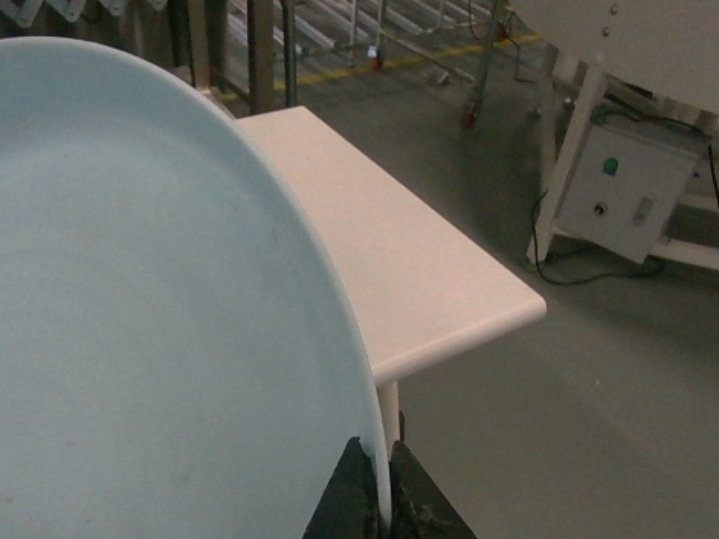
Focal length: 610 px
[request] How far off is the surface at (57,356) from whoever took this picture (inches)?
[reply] ~5.0 in
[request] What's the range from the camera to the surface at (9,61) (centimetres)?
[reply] ~12.6 cm
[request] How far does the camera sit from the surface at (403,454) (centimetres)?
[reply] ~8.8 cm
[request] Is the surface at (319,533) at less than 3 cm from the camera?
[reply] no
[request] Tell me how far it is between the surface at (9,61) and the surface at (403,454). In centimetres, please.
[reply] ~11.2 cm
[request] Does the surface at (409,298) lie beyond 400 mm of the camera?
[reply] yes
